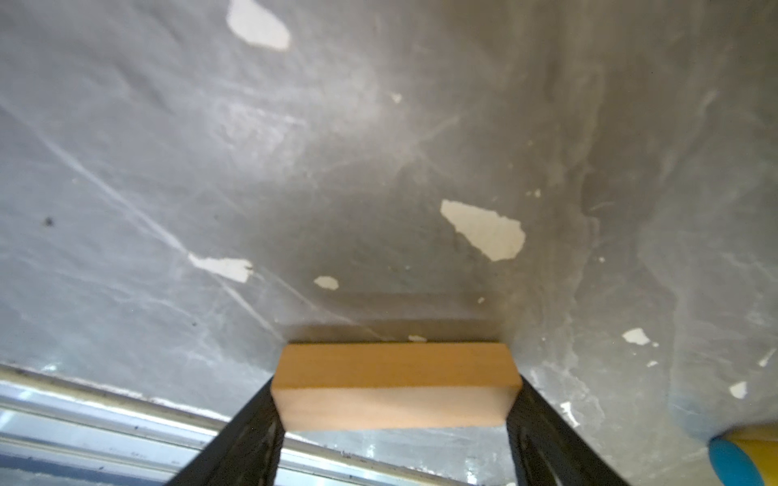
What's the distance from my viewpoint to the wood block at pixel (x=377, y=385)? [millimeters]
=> 79 mm
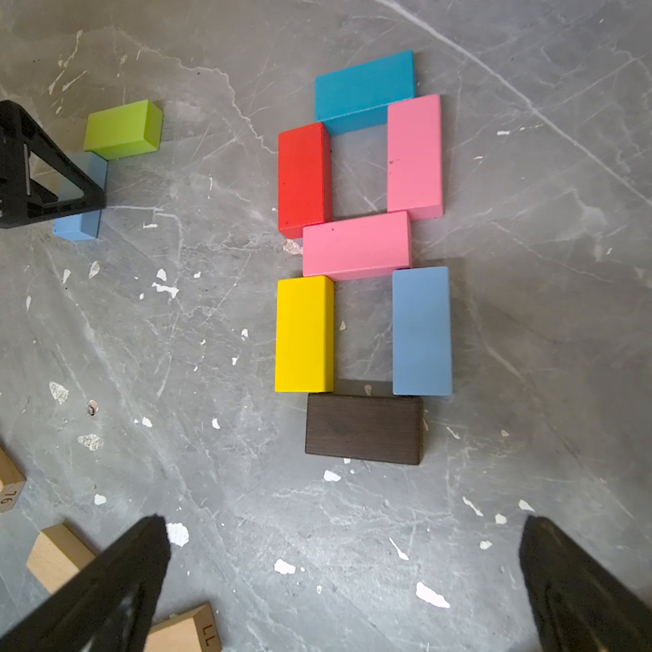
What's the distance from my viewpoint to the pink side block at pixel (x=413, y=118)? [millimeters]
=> 200 mm
